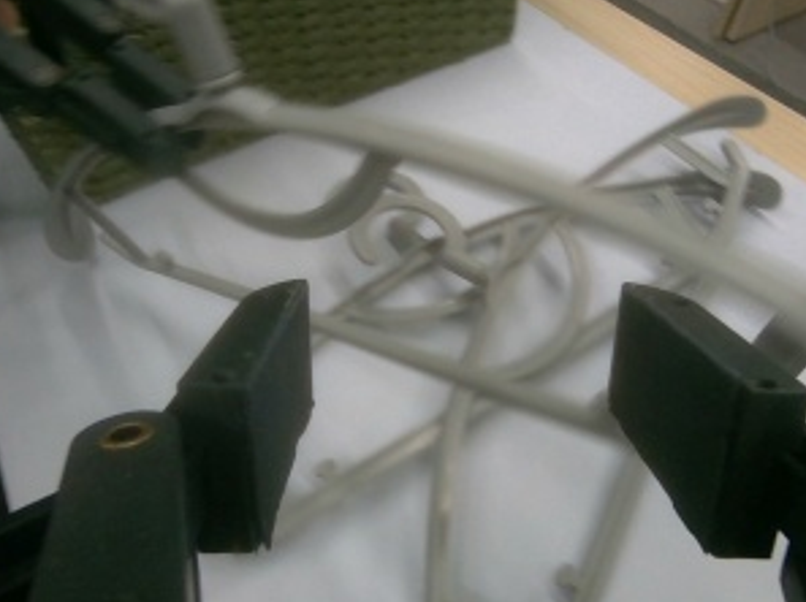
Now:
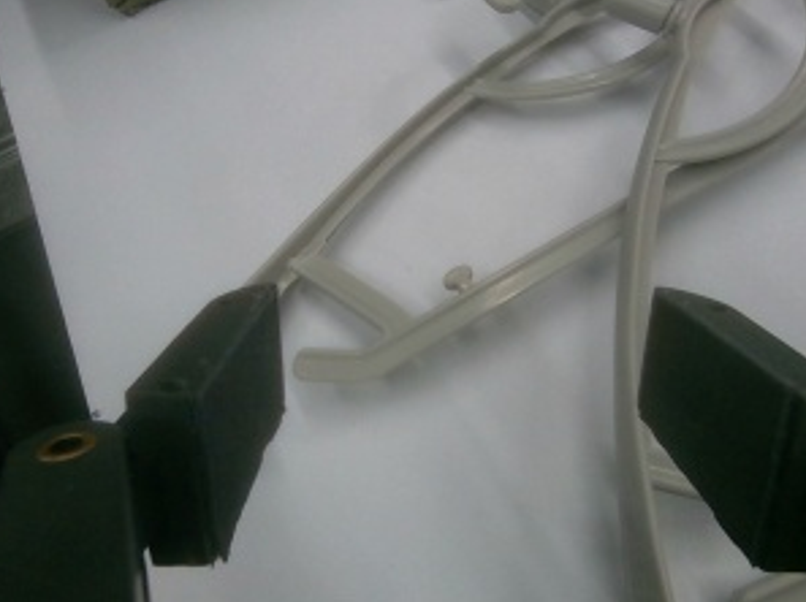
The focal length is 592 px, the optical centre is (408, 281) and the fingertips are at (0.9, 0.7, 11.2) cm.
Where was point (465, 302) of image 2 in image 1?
[337, 483]
